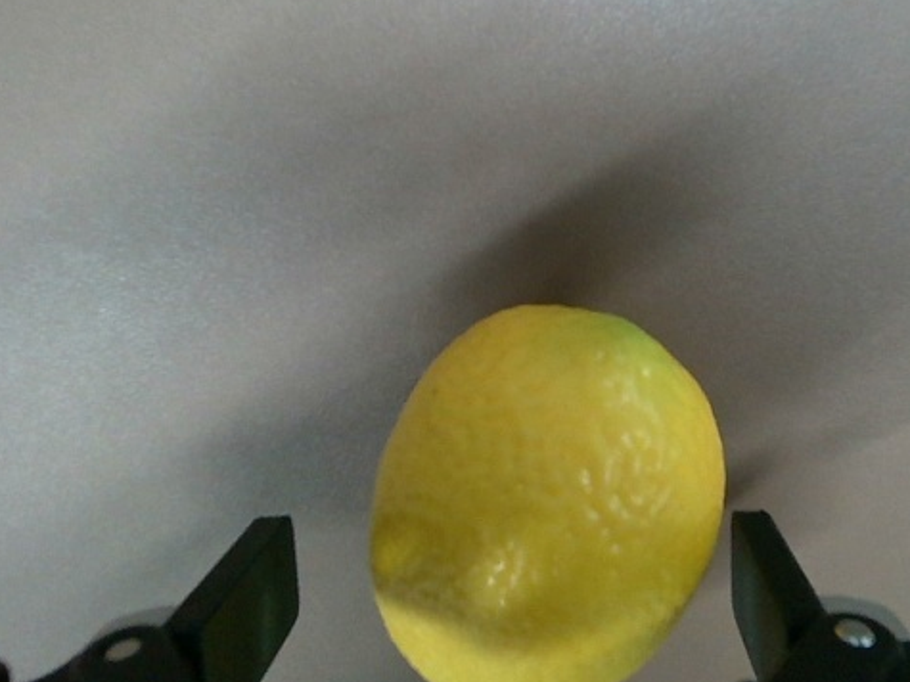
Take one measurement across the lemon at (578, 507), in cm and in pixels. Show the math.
Real span: about 6.2 cm
Opposite edges: (372, 507), (721, 507)
Apparent span = 721 - 372 = 349 px
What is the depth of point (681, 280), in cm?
16.4
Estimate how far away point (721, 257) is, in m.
0.163
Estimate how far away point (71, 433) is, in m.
0.179
